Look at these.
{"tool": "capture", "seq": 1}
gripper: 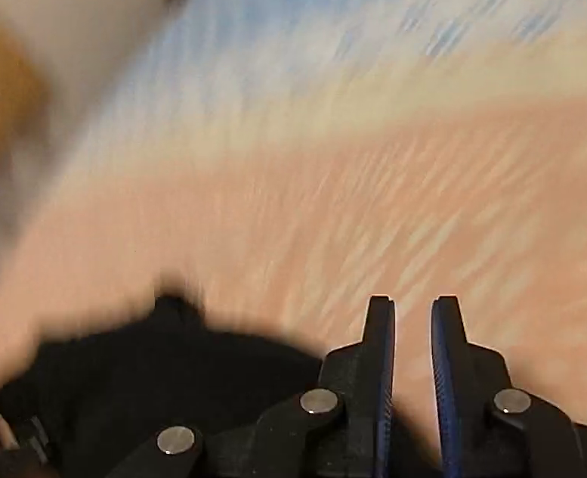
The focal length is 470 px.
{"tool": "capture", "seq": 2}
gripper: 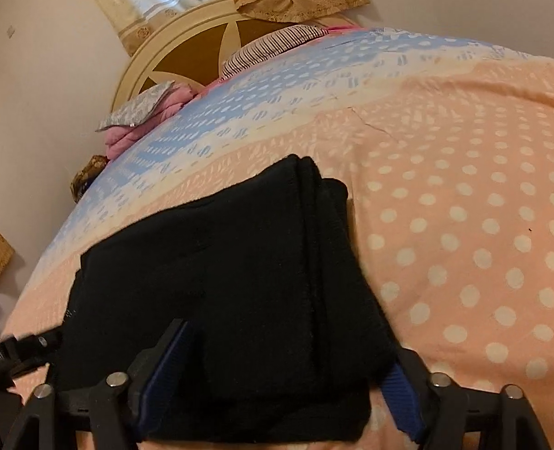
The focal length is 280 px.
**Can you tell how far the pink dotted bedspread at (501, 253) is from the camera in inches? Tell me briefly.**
Roughly 3.6 inches.

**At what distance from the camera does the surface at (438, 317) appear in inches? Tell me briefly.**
Somewhere near 3.6 inches.

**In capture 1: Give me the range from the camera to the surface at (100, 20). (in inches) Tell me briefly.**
Close to 68.3 inches.

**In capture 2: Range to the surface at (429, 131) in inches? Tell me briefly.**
Maybe 7.6 inches.

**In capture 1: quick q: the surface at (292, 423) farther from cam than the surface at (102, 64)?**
No

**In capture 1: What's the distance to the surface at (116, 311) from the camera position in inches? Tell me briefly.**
Somewhere near 15.9 inches.

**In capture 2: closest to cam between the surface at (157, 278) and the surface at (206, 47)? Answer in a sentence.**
I'd say the surface at (157, 278).

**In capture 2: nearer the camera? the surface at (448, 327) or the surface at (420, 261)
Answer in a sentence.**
The nearer one is the surface at (448, 327).

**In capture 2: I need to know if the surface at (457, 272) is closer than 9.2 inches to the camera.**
Yes

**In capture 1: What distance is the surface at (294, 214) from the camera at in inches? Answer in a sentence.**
Its depth is about 12.0 inches.

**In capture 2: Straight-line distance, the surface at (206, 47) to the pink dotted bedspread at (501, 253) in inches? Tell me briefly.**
~72.4 inches

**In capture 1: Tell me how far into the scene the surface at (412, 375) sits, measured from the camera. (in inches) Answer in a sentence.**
It's about 7.5 inches away.

